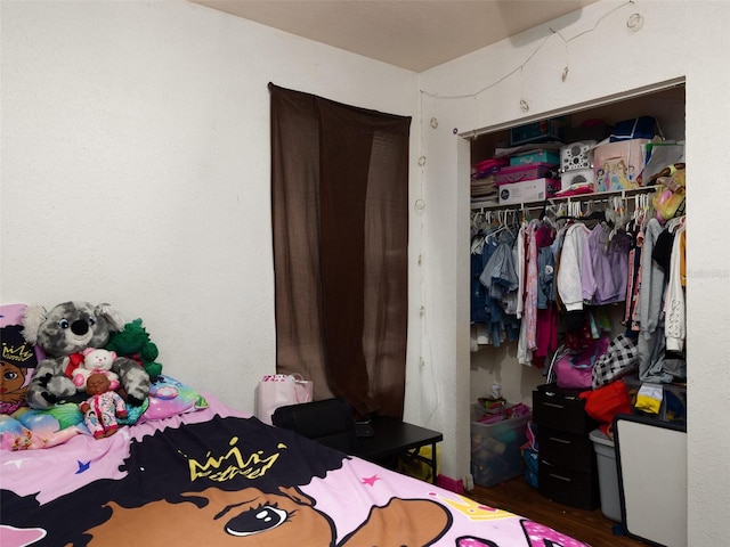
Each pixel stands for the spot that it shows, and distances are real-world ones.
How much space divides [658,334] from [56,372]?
295 centimetres

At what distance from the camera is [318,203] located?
327 centimetres

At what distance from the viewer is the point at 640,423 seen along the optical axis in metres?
2.96

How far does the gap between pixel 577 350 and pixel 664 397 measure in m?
0.76

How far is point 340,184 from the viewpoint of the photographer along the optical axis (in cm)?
335

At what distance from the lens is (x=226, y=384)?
2.94 m

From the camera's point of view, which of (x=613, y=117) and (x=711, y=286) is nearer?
(x=711, y=286)

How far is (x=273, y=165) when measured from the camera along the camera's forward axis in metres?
3.09

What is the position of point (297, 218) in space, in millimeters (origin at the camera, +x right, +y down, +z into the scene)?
(-377, -307, 3184)

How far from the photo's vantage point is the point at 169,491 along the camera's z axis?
5.59 ft

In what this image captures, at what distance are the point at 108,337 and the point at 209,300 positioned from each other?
55 cm

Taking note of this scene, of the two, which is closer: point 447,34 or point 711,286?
point 711,286

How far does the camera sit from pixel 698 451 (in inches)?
99.4

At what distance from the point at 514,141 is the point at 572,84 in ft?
3.41

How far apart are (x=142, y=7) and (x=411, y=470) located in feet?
9.64

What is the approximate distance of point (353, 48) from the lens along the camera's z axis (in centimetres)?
342

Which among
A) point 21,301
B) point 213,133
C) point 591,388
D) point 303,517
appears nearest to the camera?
point 303,517

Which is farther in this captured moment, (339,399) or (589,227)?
(589,227)

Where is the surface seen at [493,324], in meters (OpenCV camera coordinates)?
(0.89, 0.35, 3.99)

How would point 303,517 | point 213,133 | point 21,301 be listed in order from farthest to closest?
point 213,133
point 21,301
point 303,517

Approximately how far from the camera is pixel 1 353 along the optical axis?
7.13ft

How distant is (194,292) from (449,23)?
77.3 inches

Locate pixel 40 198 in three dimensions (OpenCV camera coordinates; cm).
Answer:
(-133, -31, 236)
